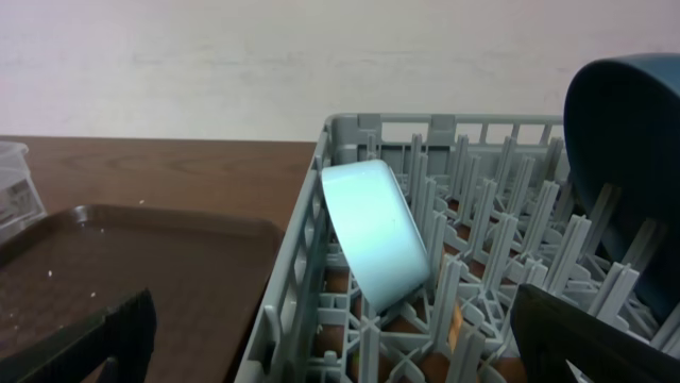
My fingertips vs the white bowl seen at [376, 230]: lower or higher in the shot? lower
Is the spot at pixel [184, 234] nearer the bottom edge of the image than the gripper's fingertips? no
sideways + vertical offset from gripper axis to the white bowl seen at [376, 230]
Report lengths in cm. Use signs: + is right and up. (2.5, -4.4)
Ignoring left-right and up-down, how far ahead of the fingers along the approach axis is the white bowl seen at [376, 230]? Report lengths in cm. 11.9
